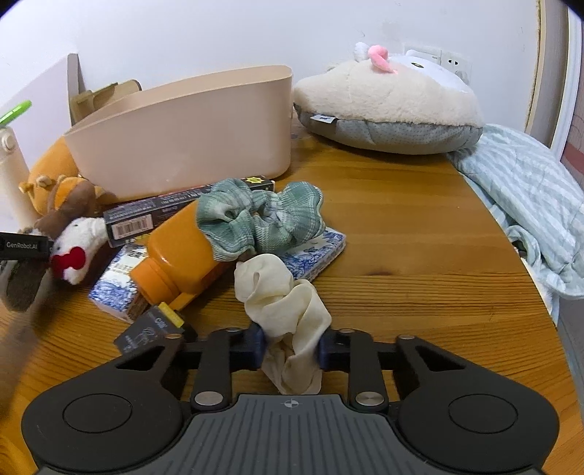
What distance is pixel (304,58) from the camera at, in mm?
Roughly 453 millimeters from the viewpoint.
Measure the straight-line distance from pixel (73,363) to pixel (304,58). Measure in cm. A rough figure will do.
It's about 61 centimeters.
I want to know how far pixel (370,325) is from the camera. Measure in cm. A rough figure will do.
17 centimeters from the camera.
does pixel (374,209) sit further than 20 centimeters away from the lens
Yep.
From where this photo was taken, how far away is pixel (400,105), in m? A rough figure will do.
Estimated at 0.25 meters.
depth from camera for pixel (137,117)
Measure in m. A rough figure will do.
I'd say 0.21 meters.
